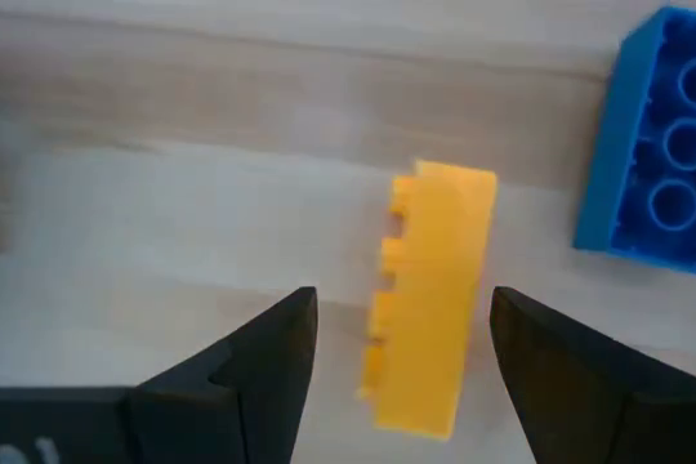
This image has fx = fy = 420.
I'd like to know the vertical offset, gripper frame, from my fingers' line to the blue block at (x=674, y=165). Reply in plain English. Answer: Aligning the fingers with the blue block at (x=674, y=165), as seen in the wrist camera, takes a vertical move of 3.4 cm up.
How far are the gripper fingertips from the yellow block at (x=432, y=294)? Reply in plain English. Answer: Straight-line range from the fingertips to the yellow block at (x=432, y=294): 0.8 cm.
Compute the lateral displacement of the blue block at (x=674, y=165) from the center of the fingertips. Reply in plain English. Answer: Seen from the wrist camera, the blue block at (x=674, y=165) is offset from the fingertips by 7.1 cm to the right.
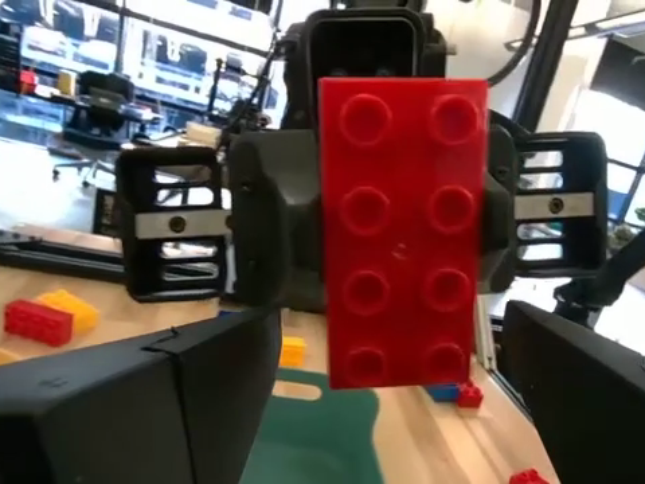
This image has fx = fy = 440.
I'd like to know the vertical offset, gripper frame, from my fingers' line to the red block at (x=403, y=230). Reply in plain English. Answer: Aligning the fingers with the red block at (x=403, y=230), as seen in the wrist camera, takes a vertical move of 2.7 cm up.
